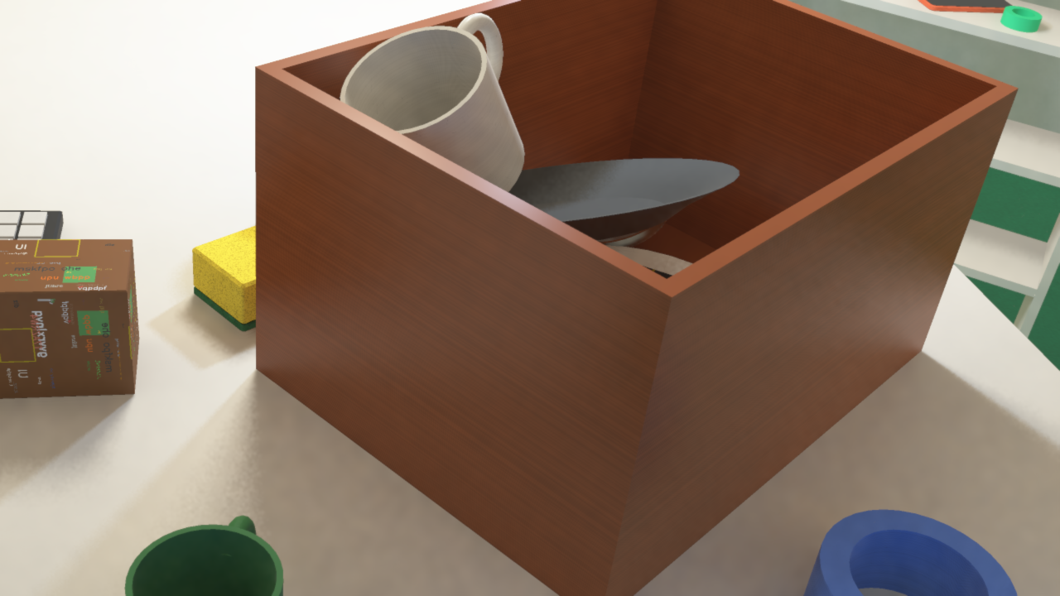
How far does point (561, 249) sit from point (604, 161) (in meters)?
0.289

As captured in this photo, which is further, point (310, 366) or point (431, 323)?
point (310, 366)

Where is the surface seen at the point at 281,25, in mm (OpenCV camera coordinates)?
(-266, -293, 1322)

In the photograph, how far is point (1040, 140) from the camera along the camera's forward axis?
1897 millimetres

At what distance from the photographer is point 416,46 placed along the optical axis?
0.734 meters

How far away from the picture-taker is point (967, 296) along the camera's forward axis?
102.3cm

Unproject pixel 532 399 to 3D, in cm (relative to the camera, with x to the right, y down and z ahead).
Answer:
(0.1, 5.4, 65.1)

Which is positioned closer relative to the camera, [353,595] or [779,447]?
[353,595]

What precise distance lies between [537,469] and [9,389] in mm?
348

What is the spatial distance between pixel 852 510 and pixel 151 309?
1.635 ft

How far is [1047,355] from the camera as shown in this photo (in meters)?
2.444

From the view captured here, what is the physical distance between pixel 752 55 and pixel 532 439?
1.373ft

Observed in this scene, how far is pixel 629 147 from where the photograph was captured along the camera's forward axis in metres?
1.055

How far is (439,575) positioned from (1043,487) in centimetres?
41.8

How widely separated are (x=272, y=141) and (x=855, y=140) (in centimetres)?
43.3

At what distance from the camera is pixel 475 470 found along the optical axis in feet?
2.317

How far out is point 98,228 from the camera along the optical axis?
3.121ft

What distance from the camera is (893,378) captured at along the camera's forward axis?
0.912 metres

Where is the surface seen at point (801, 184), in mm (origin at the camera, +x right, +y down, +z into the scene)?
(210, -88, 954)

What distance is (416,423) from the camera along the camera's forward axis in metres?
0.729
